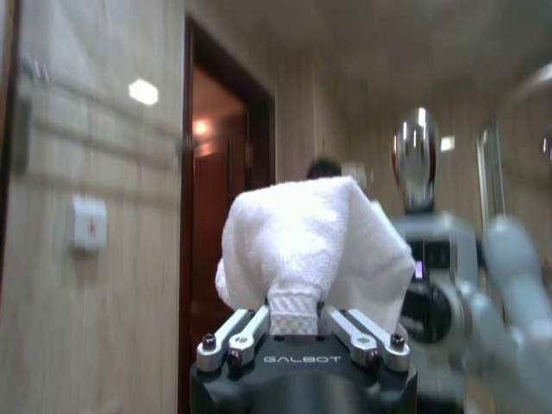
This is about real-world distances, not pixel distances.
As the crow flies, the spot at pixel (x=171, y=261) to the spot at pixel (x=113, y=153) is 16 inches.
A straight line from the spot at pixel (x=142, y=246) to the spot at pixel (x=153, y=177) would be 8 inches long.
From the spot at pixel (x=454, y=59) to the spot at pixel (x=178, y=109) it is 79 inches.
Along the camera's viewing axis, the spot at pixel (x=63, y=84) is 34 inches out.
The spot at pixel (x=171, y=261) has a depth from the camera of 47 inches.
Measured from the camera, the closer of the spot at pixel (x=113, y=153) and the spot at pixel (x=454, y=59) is the spot at pixel (x=113, y=153).
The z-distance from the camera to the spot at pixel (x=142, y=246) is 43 inches.
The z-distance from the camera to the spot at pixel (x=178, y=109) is 50 inches.
